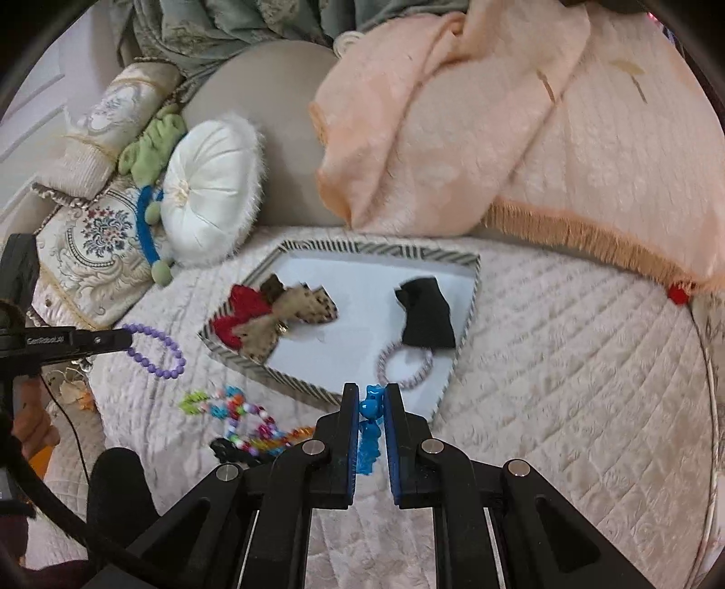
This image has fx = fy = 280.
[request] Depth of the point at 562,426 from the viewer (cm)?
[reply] 19.4 cm
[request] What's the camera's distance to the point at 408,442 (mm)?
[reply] 81 mm
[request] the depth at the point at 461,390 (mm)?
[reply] 249 mm
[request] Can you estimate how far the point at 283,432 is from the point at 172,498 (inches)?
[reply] 6.7 in
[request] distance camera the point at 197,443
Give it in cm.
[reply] 25.8 cm
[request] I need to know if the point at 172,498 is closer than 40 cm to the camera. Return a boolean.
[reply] true
